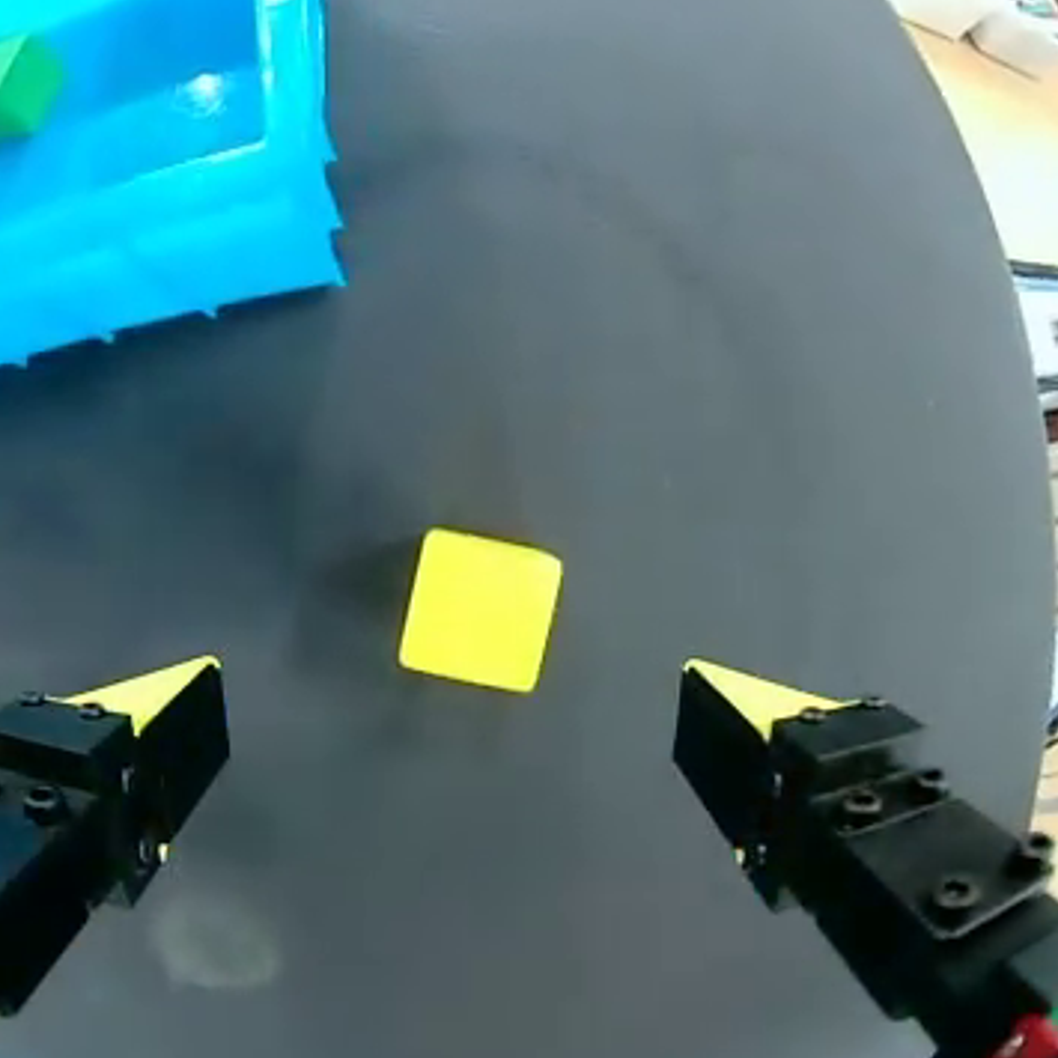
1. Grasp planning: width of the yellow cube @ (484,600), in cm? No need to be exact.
3 cm
